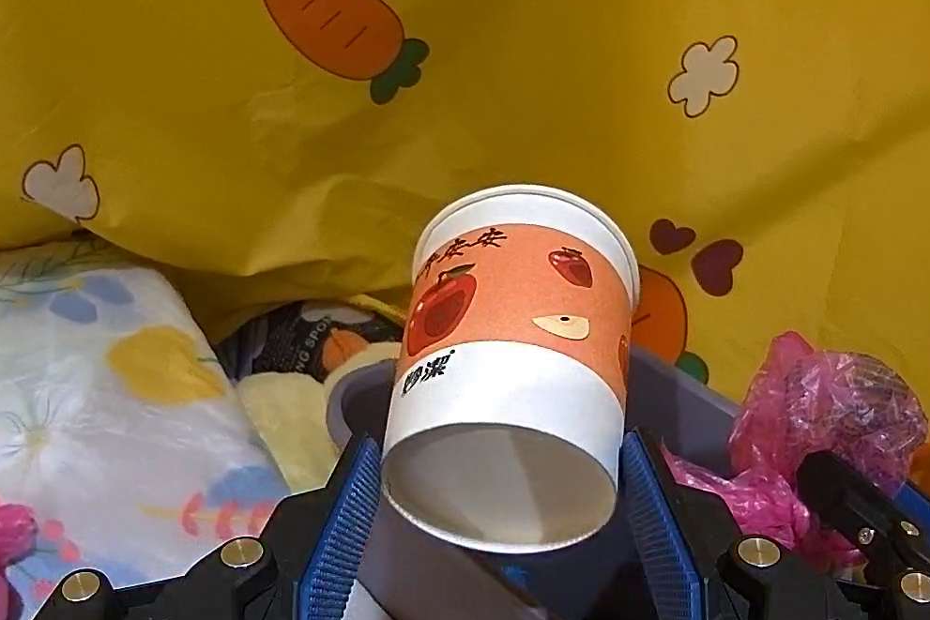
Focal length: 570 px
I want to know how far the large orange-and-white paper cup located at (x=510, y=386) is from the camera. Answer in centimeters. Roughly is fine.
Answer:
11
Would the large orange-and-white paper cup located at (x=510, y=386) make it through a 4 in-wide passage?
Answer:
Yes.
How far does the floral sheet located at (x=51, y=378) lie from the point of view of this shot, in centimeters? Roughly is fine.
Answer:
25
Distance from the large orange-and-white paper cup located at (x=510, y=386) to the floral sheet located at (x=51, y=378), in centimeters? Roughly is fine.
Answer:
30
